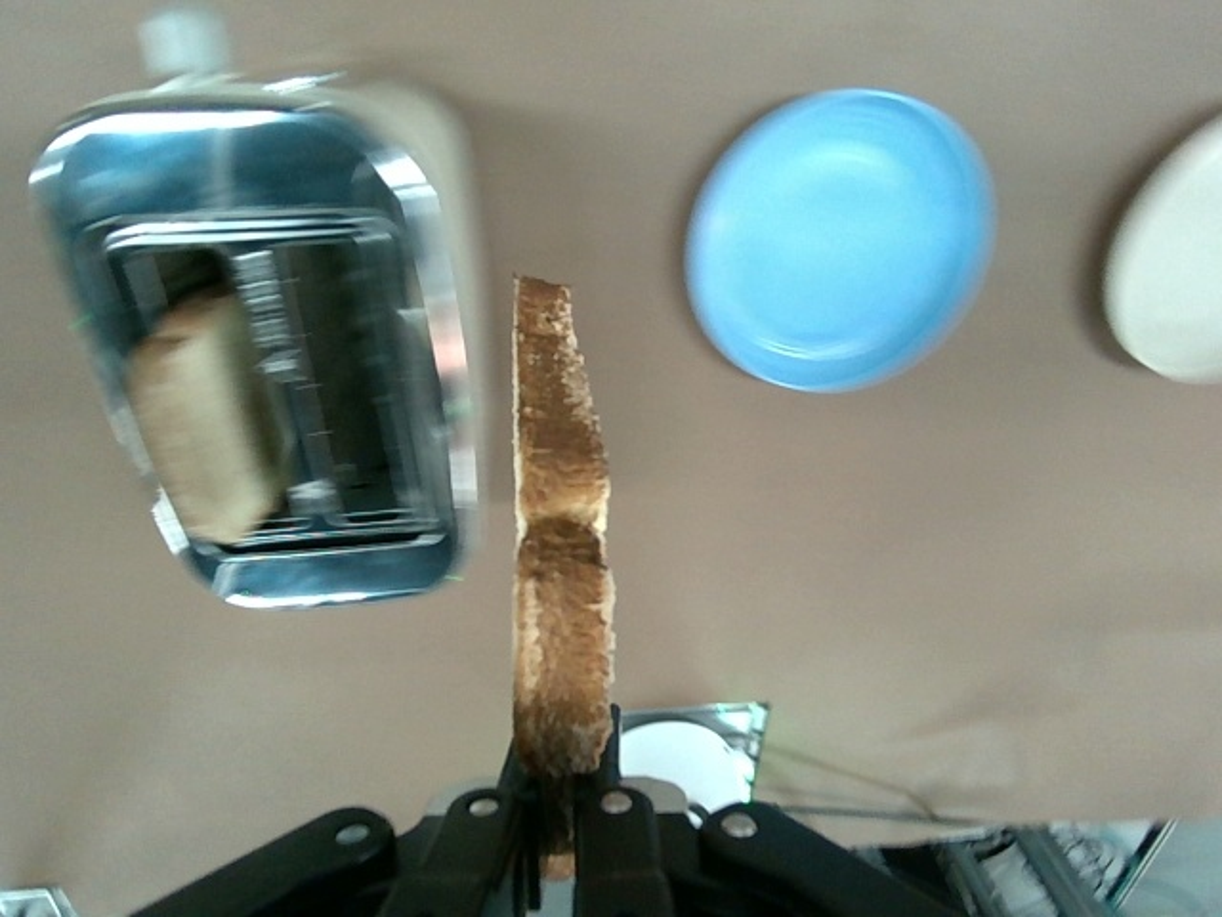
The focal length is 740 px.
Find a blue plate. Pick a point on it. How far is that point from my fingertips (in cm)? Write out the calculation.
Where the fingertips would meet: pixel (570, 746), depth ≈ 16.4 cm
Blue plate: pixel (842, 228), depth ≈ 49.8 cm
Ahead = object depth − fingertip depth = 49.8 − 16.4 = 33.4 cm
Right of the fingertips ≈ 16.3 cm
Down from the fingertips ≈ -22.3 cm
Total distance = √(ahead² + right² + down²) = √(33.4² + 16.3² + (-22.3)²) = 43.3 cm
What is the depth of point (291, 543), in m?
0.37
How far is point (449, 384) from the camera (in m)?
0.34
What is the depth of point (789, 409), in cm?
57.2
